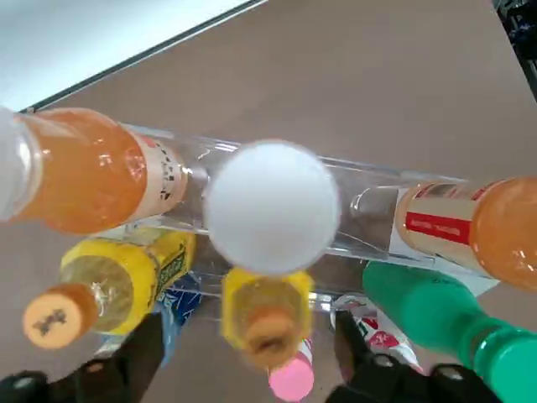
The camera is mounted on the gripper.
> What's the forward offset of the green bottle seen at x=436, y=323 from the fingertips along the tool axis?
8.5 centimeters
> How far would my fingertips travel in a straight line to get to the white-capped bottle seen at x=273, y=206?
8.7 centimeters
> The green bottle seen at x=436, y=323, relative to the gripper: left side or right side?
right
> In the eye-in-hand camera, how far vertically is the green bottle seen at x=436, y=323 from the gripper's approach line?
4.7 centimeters down
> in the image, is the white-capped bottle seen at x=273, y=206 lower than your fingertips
no
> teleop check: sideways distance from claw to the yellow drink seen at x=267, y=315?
0.8 centimeters right
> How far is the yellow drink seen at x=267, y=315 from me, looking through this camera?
13.5 centimeters
